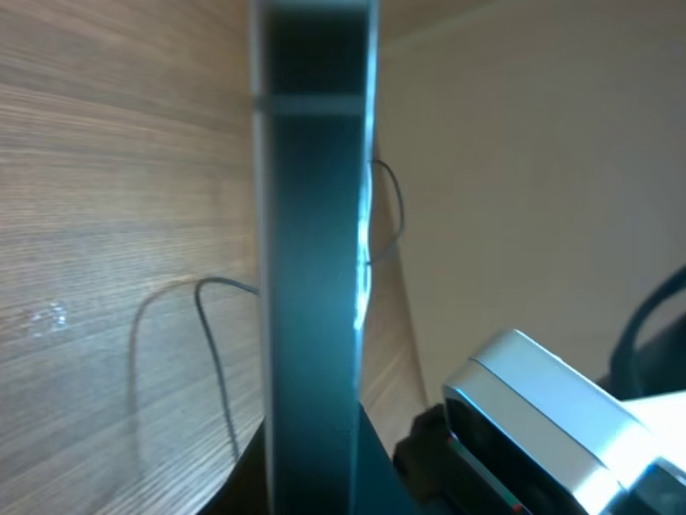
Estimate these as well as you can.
What's the camera depth reading for point (590, 406), in cm? Round it.
=> About 10 cm
Could you tell me how far apart point (446, 25) and point (590, 406) really are, in cm? Round it.
=> About 91 cm
Camera-to-point (630, 76) range, in cm? Round it.
=> About 77 cm
Distance of point (630, 76) relative to point (55, 406), in cm? Round it.
=> About 90 cm
Of the two, point (13, 145) and point (658, 97), which one is farther back?
=> Point (658, 97)
depth of point (116, 354)
Report lengths in cm. Round it.
=> About 32 cm
